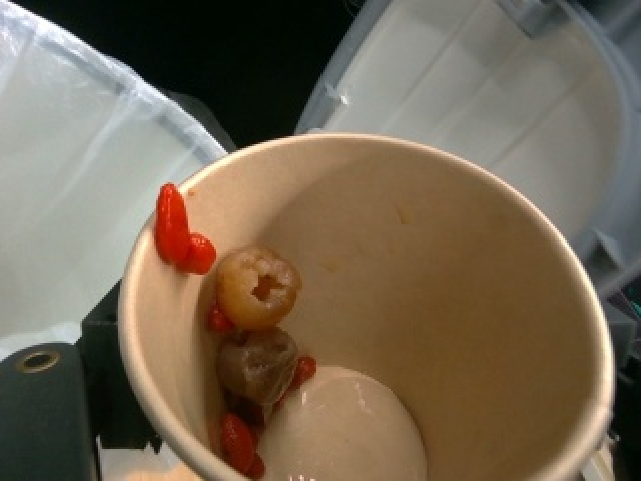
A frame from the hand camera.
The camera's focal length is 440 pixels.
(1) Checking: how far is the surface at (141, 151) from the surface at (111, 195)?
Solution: The real-world distance between the surface at (141, 151) and the surface at (111, 195) is approximately 37 mm.
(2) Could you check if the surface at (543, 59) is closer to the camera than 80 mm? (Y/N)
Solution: N.
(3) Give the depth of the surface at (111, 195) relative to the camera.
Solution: The surface at (111, 195) appears at a camera distance of 271 mm.
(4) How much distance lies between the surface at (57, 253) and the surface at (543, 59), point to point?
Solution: The surface at (543, 59) lies at a distance from the surface at (57, 253) of about 300 mm.
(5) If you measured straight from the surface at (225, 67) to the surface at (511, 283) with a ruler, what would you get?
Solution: The straight-line distance between the surface at (225, 67) and the surface at (511, 283) is 1732 mm.
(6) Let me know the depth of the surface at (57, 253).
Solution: The surface at (57, 253) appears at a camera distance of 289 mm.
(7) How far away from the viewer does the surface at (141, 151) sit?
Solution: The range from the camera to the surface at (141, 151) is 259 mm.
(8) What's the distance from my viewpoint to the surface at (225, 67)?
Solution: The camera sees the surface at (225, 67) at a depth of 1636 mm.
